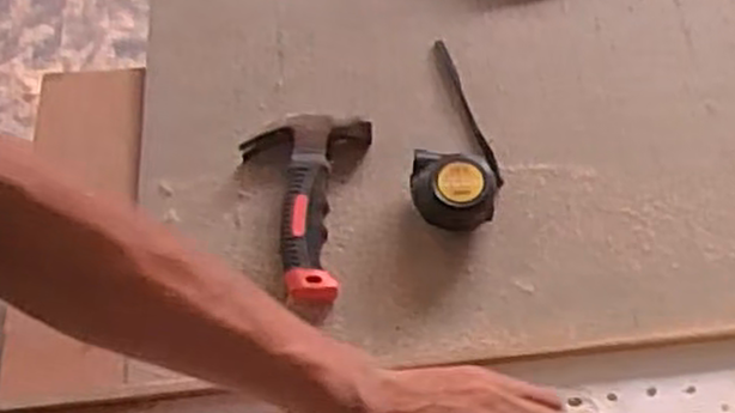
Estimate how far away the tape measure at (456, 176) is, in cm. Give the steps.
Opposite edges: (448, 48), (417, 212)
Real span: about 13.7 cm
Apparent span = sqrt((448 - 417)^2 + (212 - 48)^2) = 167 px
Focal length: about 890 px
Depth = focal length * real span / apparent span = 890 * 13.7 / 167 = 73.0 cm
